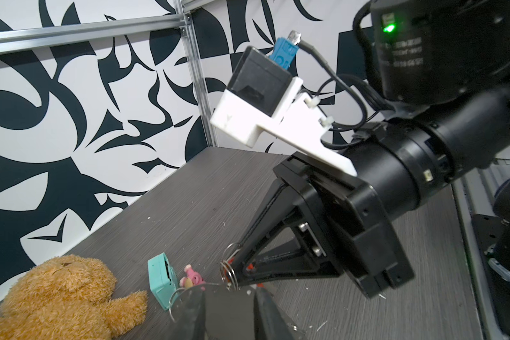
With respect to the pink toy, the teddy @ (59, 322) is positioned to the left in the frame.
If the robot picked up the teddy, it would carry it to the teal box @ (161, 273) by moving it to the right in the frame.
